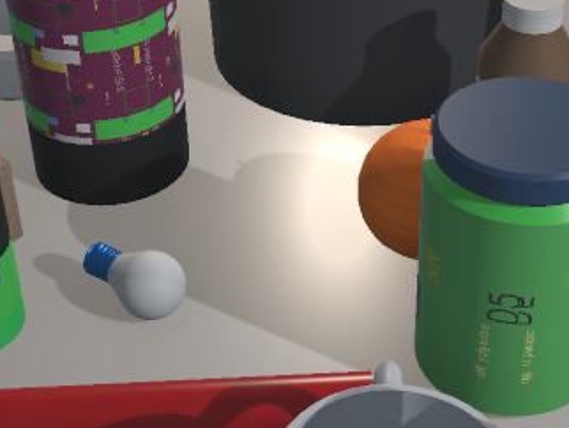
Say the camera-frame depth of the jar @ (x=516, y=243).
Its depth is about 0.464 m.
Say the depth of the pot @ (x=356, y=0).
Its depth is about 0.660 m.
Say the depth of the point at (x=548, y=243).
Its depth is about 0.463 m.
